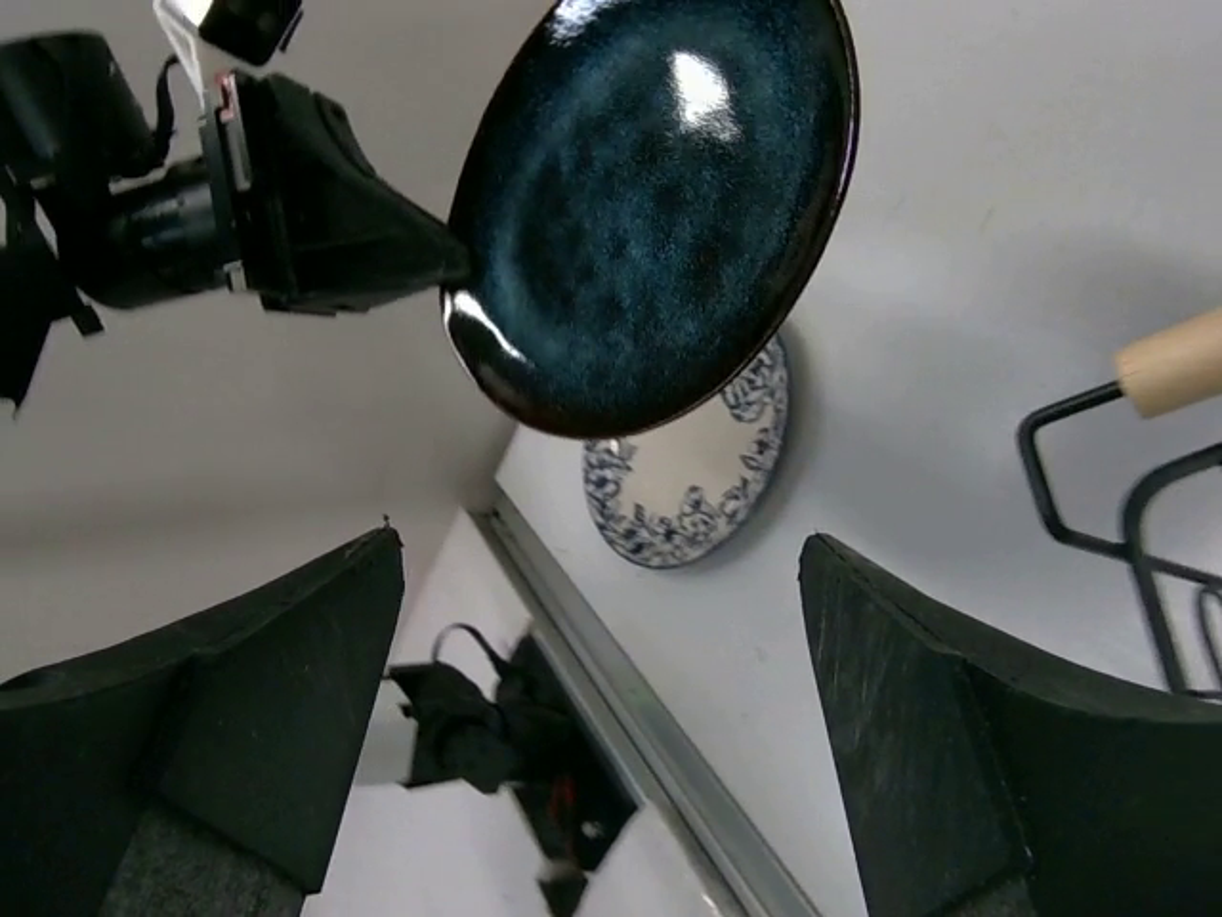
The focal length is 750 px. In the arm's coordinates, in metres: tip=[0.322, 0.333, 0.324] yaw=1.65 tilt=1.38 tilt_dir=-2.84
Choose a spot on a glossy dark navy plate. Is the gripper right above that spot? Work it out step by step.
Glossy dark navy plate: at (659, 167)
Going straight down, the gripper lands at: (1128, 675)
Gap right in the image: about -0.028 m
Gap up in the image: about 0.151 m
Image right, in the arm's axes = (cos(yaw), sin(yaw)) = (cos(1.65), sin(1.65)) = (-0.079, 0.997)
Image up, in the arm's axes = (-sin(yaw), cos(yaw)) = (-0.997, -0.079)
Move = gap right * image right + gap up * image up = -0.028 * (-0.079, 0.997) + 0.151 * (-0.997, -0.079) = (-0.148, -0.040) m
Target = tip + move = (0.322, 0.333) + (-0.148, -0.040) = (0.174, 0.293) m
Distance to move = sqrt((-0.148)^2 + (-0.040)^2) = 0.153 m
Lined up (within 0.02 m)? 0.153 >= 0.02, so no
